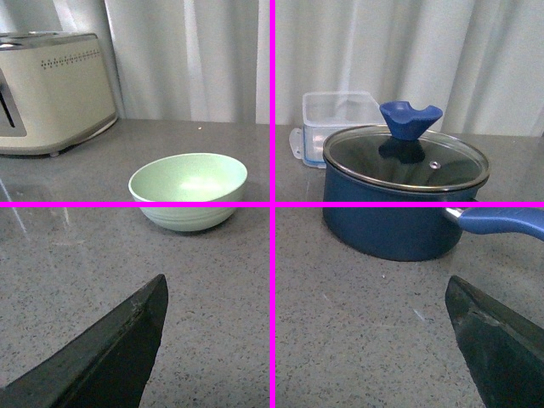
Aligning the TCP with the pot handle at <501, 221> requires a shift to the right.
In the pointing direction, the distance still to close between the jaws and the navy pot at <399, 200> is 192 millimeters.
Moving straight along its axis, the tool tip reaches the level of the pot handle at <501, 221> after 145 millimeters.
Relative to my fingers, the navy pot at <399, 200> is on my right.
